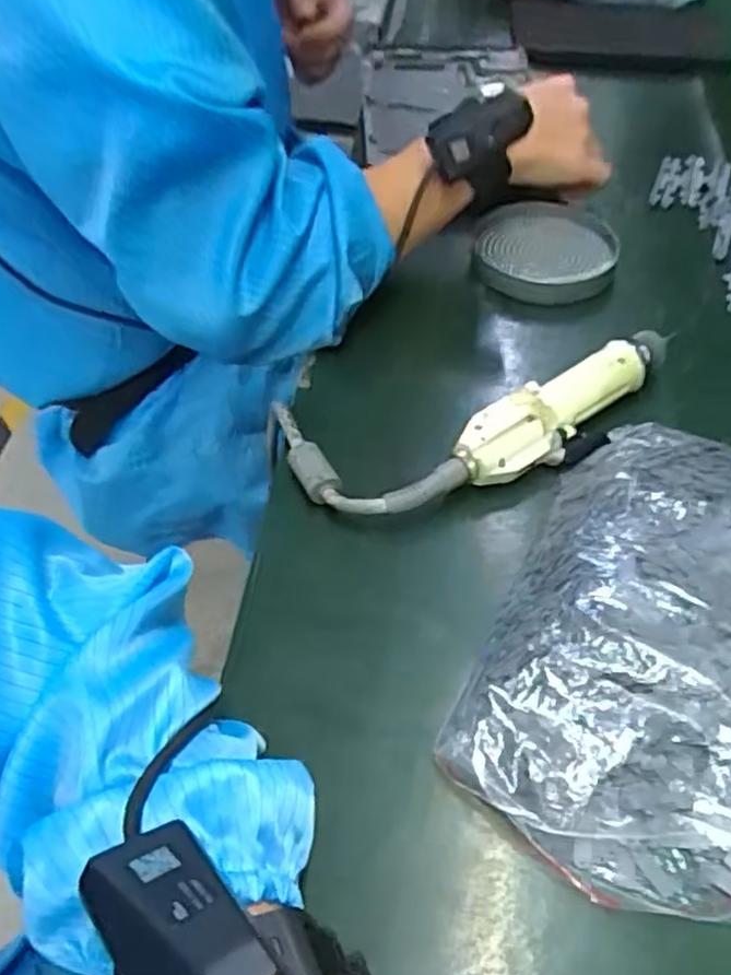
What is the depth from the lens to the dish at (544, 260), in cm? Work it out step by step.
Edge pixels: (470, 253), (619, 253)
Actual span across the line of sight ≈ 11.7 cm
Span in pixels = 619 − 470 = 149 px
Focal length ≈ 760 px
Depth = focal length × actual span / span in pixels = 760 × 11.7 / 149 = 59.7 cm
